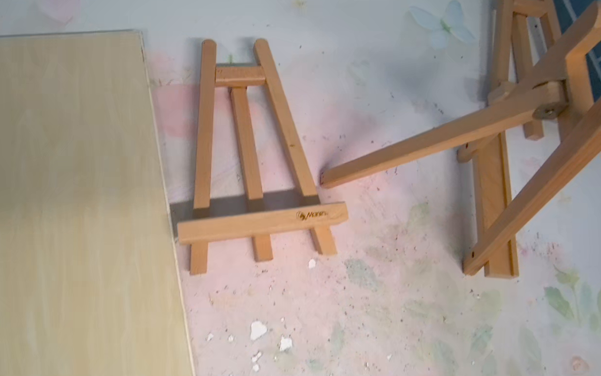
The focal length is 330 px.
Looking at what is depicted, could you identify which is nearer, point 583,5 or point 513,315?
point 513,315

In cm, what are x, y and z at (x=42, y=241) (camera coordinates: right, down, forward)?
(-27.3, 5.2, 30.4)

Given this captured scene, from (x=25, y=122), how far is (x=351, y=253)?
0.414m

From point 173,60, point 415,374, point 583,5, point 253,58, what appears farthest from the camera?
point 583,5

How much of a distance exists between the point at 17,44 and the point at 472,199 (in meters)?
0.630

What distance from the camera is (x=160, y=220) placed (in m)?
0.348

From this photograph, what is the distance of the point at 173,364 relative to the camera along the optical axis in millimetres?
304

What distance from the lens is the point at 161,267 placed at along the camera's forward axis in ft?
1.092

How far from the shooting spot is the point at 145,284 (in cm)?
32.2

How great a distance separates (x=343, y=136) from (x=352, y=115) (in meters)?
0.036

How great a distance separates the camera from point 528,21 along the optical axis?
67.1cm

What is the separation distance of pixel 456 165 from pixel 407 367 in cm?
28.0

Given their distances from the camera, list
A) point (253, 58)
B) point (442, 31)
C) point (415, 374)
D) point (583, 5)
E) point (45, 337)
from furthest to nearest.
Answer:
point (583, 5)
point (442, 31)
point (253, 58)
point (415, 374)
point (45, 337)

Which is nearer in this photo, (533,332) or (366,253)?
(366,253)

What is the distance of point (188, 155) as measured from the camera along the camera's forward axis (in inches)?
15.69

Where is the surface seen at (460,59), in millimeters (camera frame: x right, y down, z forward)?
(252, -191, 603)

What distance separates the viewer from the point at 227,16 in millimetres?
482

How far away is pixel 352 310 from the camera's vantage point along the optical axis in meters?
0.402

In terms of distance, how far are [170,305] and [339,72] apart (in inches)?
15.13

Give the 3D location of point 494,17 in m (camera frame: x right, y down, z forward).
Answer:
(0.328, -0.273, 0.665)

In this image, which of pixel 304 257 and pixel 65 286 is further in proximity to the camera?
pixel 304 257

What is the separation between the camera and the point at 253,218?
0.353 m

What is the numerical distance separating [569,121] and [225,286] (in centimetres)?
33.1
